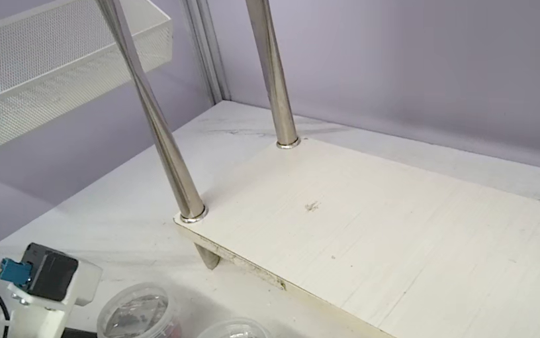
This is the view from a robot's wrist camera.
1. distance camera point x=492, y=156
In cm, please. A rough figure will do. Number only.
61
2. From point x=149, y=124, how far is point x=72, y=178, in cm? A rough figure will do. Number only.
39
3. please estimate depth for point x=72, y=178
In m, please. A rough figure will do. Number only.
0.75
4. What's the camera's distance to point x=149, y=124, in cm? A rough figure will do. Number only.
43
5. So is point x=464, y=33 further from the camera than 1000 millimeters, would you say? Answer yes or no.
No.
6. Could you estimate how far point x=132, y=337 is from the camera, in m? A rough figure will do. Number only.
0.38
